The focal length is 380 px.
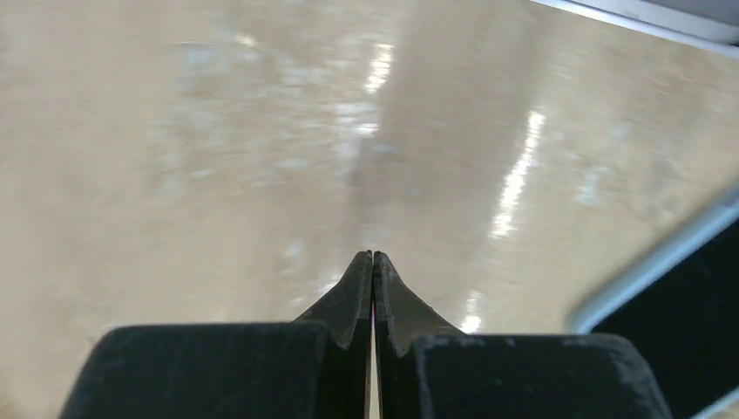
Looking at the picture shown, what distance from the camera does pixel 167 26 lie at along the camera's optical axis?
0.160 meters

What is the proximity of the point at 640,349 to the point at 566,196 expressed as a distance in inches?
3.15

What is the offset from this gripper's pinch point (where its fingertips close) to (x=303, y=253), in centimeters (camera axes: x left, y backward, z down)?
(3.3, -3.5, -0.7)

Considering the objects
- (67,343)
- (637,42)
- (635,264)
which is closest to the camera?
(637,42)

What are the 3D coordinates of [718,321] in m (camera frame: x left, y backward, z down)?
(-0.154, -0.168, 0.048)

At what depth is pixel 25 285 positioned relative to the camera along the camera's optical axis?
0.195m

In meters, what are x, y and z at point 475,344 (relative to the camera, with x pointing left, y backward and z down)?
(-0.009, -0.033, 0.011)

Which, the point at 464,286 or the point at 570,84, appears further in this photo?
the point at 464,286

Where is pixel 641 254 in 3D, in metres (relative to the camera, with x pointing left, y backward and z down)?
(-0.124, -0.175, 0.018)

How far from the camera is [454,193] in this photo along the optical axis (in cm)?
17.2

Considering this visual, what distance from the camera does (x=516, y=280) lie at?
182 mm

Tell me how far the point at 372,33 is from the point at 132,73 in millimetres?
107

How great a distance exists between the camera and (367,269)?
0.397 ft

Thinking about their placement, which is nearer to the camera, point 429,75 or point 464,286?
point 429,75

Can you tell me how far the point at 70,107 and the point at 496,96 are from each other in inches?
7.54

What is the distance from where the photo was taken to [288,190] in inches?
6.92

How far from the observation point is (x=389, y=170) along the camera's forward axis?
17.1 centimetres

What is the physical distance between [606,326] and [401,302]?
0.130 m

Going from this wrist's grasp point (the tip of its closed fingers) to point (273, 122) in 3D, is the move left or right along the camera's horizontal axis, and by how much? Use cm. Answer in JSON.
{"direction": "left", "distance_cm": 4.4}

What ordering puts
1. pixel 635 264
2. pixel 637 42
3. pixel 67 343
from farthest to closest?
pixel 67 343, pixel 635 264, pixel 637 42

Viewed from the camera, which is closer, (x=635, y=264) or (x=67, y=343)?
(x=635, y=264)

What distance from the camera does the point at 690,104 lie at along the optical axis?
0.158 metres

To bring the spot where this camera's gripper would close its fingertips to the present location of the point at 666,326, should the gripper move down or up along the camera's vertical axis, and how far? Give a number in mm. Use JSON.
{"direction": "down", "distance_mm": 24}

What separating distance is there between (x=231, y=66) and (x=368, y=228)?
0.305 feet

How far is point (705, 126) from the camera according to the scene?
16.0 centimetres

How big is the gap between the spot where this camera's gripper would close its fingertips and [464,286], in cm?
5.7

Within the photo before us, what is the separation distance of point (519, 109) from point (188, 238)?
16.5cm
